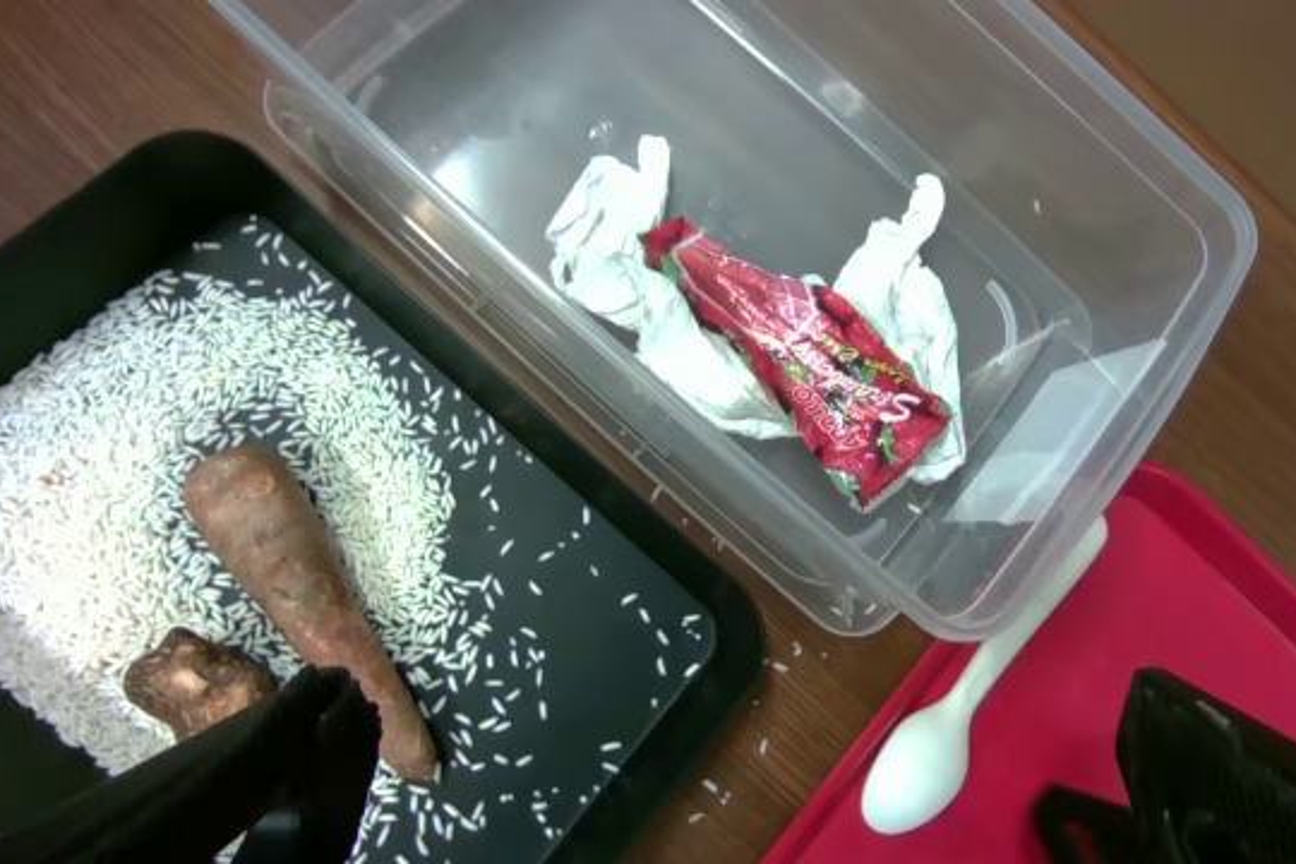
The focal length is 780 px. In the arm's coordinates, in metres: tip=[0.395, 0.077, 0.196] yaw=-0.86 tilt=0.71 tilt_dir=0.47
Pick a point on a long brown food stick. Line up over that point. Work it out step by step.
Long brown food stick: at (248, 500)
Where the gripper would land: (632, 650)
Error right in the picture ≈ -0.126 m
Error up in the picture ≈ 0.047 m
Picture right, in the arm's axes = (cos(yaw), sin(yaw)) = (cos(-0.86), sin(-0.86)) = (0.652, -0.758)
Picture up, in the arm's axes = (-sin(yaw), cos(yaw)) = (0.758, 0.652)
Move = error right * picture right + error up * picture up = -0.126 * (0.652, -0.758) + 0.047 * (0.758, 0.652) = (-0.047, 0.126) m
New position = tip + move = (0.395, 0.077) + (-0.047, 0.126) = (0.348, 0.203) m
Length of the move = sqrt((-0.047)^2 + 0.126^2) = 0.134 m
Already lined up (within 0.02 m)? 0.134 >= 0.02, so no
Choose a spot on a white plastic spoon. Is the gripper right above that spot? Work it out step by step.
White plastic spoon: at (920, 766)
Where the gripper would land: (632, 650)
Error right in the picture ≈ 0.107 m
Error up in the picture ≈ -0.042 m
Picture right, in the arm's axes = (cos(yaw), sin(yaw)) = (cos(-0.86), sin(-0.86)) = (0.652, -0.758)
Picture up, in the arm's axes = (-sin(yaw), cos(yaw)) = (0.758, 0.652)
Move = error right * picture right + error up * picture up = 0.107 * (0.652, -0.758) + (-0.042) * (0.758, 0.652) = (0.038, -0.108) m
New position = tip + move = (0.395, 0.077) + (0.038, -0.108) = (0.433, -0.031) m
Length of the move = sqrt(0.038^2 + (-0.108)^2) = 0.114 m
Lined up (within 0.02 m)? 0.114 >= 0.02, so no
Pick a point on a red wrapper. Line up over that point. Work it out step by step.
Red wrapper: at (829, 368)
Where the gripper would land: (632, 650)
Error right in the picture ≈ 0.069 m
Error up in the picture ≈ 0.104 m
Picture right, in the arm's axes = (cos(yaw), sin(yaw)) = (cos(-0.86), sin(-0.86)) = (0.652, -0.758)
Picture up, in the arm's axes = (-sin(yaw), cos(yaw)) = (0.758, 0.652)
Move = error right * picture right + error up * picture up = 0.069 * (0.652, -0.758) + 0.104 * (0.758, 0.652) = (0.124, 0.016) m
New position = tip + move = (0.395, 0.077) + (0.124, 0.016) = (0.519, 0.093) m
Length of the move = sqrt(0.124^2 + 0.016^2) = 0.125 m
Already lined up (within 0.02 m)? 0.125 >= 0.02, so no
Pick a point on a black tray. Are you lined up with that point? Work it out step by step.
Black tray: at (188, 181)
Where the gripper would land: (632, 650)
Error right in the picture ≈ -0.164 m
Error up in the picture ≈ 0.161 m
Picture right, in the arm's axes = (cos(yaw), sin(yaw)) = (cos(-0.86), sin(-0.86)) = (0.652, -0.758)
Picture up, in the arm's axes = (-sin(yaw), cos(yaw)) = (0.758, 0.652)
Move = error right * picture right + error up * picture up = -0.164 * (0.652, -0.758) + 0.161 * (0.758, 0.652) = (0.015, 0.229) m
New position = tip + move = (0.395, 0.077) + (0.015, 0.229) = (0.410, 0.306) m
Length of the move = sqrt(0.015^2 + 0.229^2) = 0.229 m
Lined up (within 0.02 m)? 0.229 >= 0.02, so no
